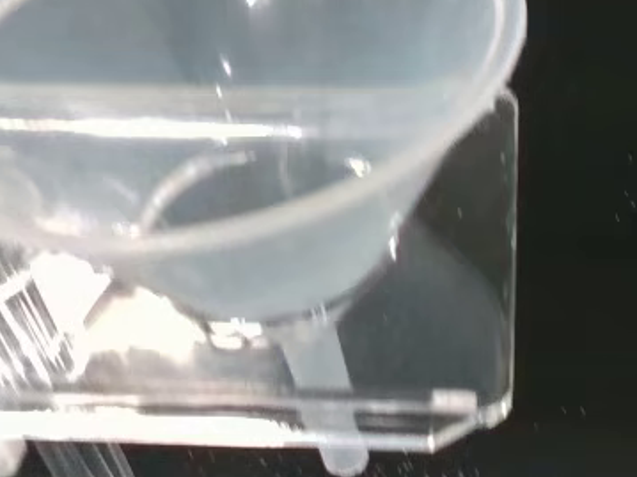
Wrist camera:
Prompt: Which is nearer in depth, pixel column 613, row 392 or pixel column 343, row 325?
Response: pixel column 343, row 325

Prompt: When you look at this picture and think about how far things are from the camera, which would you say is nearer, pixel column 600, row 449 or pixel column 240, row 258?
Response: pixel column 240, row 258

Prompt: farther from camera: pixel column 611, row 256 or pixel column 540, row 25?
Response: pixel column 540, row 25

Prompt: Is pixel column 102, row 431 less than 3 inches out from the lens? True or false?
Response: false

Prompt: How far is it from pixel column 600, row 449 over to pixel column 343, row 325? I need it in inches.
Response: approximately 8.5 inches

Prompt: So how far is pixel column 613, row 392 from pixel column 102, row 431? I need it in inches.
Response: approximately 9.7 inches

